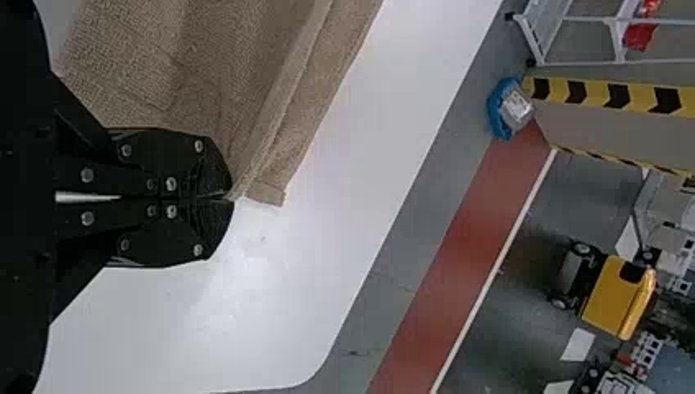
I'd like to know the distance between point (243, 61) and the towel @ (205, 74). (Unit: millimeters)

28 millimeters.

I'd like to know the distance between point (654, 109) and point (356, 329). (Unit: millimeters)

1783 millimeters.

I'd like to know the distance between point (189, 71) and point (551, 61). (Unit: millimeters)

2259 millimeters.

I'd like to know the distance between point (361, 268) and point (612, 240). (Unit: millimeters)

6028 millimeters.

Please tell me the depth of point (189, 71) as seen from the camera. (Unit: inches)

9.1 inches.

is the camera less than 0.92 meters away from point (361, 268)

Yes.

